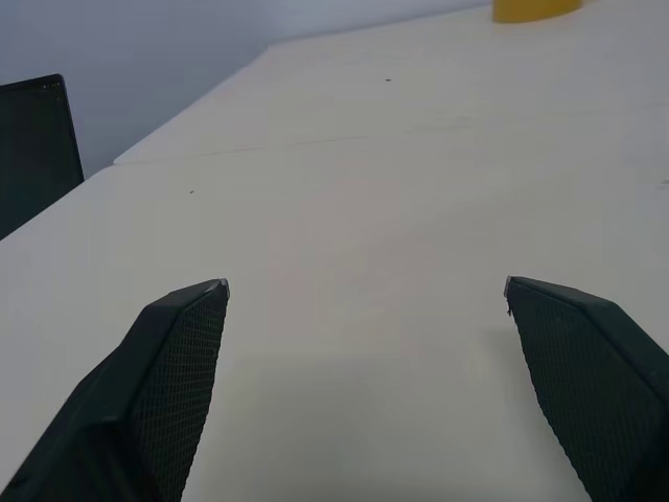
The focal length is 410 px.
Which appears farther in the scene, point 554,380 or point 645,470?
point 554,380

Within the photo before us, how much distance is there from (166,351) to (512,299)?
77 millimetres

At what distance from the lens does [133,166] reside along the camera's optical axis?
37.4 centimetres

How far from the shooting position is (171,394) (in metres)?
0.068

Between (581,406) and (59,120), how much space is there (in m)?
0.707

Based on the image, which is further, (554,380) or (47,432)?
(554,380)

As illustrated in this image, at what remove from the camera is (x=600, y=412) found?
0.068 metres

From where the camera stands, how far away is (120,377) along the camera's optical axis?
0.198 ft

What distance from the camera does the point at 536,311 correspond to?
3.49 inches

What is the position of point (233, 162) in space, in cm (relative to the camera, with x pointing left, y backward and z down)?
(7.7, -31.7, -6.8)

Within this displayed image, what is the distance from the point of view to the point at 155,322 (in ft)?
0.234

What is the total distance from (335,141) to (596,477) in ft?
0.862

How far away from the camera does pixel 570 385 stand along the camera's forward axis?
0.250 ft

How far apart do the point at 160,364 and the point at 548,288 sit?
0.253 feet

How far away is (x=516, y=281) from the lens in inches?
3.84

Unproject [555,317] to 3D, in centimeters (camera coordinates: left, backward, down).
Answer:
(-4.4, -8.1, 1.3)

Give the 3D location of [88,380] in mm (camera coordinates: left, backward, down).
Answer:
(37, -62, 20)

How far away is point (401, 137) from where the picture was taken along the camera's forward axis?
0.278 metres

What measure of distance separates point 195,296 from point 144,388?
1.02 inches
